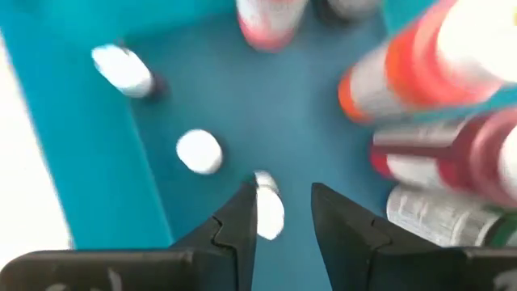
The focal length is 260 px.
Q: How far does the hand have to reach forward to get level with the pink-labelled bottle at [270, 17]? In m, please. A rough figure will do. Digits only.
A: 0.04
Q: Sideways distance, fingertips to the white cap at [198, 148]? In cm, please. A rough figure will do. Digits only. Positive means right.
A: -4
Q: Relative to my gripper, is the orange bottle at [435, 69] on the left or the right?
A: right
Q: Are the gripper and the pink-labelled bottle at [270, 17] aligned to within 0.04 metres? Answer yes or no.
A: no
